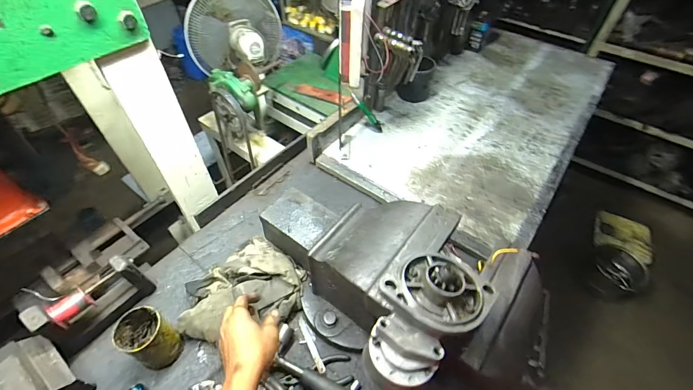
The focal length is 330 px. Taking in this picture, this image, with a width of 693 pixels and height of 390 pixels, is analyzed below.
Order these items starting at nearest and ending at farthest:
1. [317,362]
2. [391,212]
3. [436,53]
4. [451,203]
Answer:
1. [391,212]
2. [317,362]
3. [451,203]
4. [436,53]

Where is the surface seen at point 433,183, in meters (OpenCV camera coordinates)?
(0.239, -0.030, 0.911)

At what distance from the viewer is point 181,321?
63.1 centimetres

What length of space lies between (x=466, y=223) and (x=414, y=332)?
1.708 feet

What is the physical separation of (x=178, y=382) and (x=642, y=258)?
7.190 ft

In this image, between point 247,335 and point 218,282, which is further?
point 218,282

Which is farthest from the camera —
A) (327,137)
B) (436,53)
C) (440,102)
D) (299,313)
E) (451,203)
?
(436,53)

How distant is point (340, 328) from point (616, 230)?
6.597 feet

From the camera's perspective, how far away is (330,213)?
26.78 inches

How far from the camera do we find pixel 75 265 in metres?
0.880

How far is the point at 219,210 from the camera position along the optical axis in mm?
868

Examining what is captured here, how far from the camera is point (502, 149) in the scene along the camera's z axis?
1011 mm

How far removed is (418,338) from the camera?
1.149ft

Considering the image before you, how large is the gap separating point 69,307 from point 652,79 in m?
2.787

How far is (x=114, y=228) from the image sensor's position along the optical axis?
3.097 ft

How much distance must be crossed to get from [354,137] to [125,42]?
0.604 meters

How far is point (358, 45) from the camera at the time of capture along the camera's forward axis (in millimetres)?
687

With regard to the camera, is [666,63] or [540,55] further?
[666,63]

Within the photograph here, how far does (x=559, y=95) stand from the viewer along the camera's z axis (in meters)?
1.201

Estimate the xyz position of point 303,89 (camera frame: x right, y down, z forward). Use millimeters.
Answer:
(-179, -438, 1370)

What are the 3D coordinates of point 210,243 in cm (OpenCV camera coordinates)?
(-33.4, 11.8, 81.1)

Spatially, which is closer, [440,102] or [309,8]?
[440,102]

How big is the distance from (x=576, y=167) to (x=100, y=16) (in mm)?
2392
